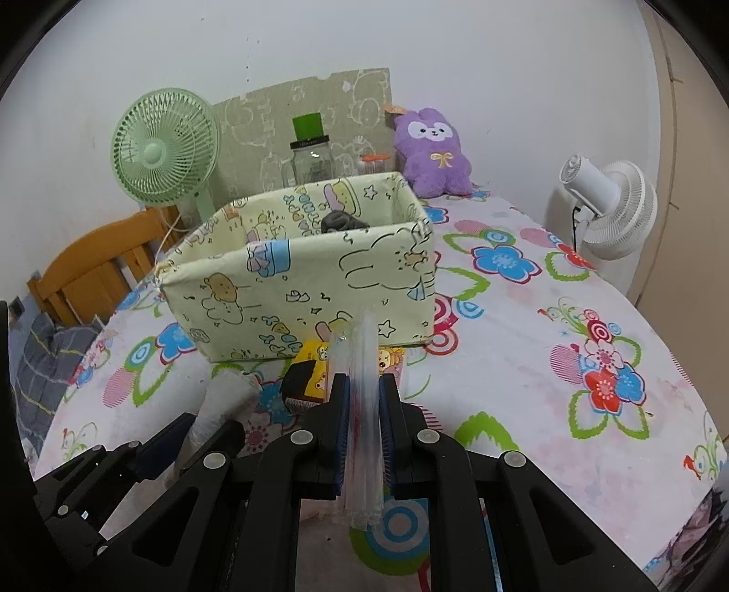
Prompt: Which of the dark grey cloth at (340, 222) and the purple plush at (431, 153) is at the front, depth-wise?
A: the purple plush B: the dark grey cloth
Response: B

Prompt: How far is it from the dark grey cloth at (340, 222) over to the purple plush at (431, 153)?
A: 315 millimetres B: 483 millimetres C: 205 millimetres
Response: A

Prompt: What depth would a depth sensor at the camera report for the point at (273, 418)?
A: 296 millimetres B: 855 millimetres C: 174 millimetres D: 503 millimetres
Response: C

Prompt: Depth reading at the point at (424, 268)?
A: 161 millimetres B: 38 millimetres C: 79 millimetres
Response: A

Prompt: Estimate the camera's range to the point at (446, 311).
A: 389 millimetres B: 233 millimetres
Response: B

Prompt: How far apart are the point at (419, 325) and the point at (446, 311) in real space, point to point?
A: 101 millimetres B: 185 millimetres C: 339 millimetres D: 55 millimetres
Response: D

